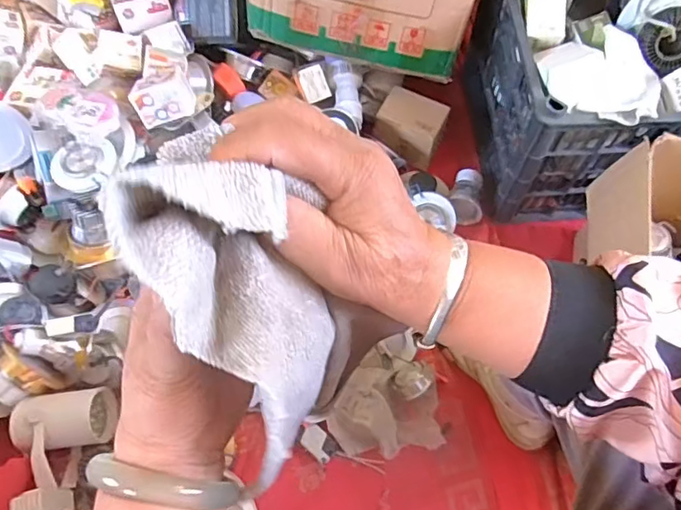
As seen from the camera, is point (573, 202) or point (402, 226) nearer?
point (402, 226)

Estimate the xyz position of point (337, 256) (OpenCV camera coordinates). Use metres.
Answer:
(0.000, 0.001, 0.236)

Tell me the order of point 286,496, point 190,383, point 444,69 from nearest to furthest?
point 190,383
point 286,496
point 444,69

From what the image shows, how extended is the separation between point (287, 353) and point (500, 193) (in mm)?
678

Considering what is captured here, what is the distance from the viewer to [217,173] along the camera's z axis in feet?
0.73

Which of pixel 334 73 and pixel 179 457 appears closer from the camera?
pixel 179 457

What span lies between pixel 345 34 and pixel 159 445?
2.299 ft

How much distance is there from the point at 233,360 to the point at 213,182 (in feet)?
0.23

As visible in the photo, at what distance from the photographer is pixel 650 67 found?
678 millimetres

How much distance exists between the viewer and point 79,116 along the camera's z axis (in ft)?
2.56

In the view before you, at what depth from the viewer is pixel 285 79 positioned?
0.93 m

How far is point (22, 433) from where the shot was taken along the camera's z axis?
72.5cm

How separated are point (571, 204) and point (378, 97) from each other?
1.255 feet

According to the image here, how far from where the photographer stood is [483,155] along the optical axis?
972 millimetres

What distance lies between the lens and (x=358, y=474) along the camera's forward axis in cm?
76.8

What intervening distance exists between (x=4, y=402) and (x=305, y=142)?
0.71m

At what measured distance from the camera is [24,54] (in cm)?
94.2

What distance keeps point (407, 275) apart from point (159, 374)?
11.9 cm

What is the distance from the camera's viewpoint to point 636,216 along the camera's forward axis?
0.64m

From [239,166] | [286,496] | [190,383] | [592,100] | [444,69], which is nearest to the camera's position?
[239,166]

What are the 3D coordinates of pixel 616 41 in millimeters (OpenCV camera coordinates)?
(350, -270, 671)

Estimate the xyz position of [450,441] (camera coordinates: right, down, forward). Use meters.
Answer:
(0.156, 0.263, 0.756)
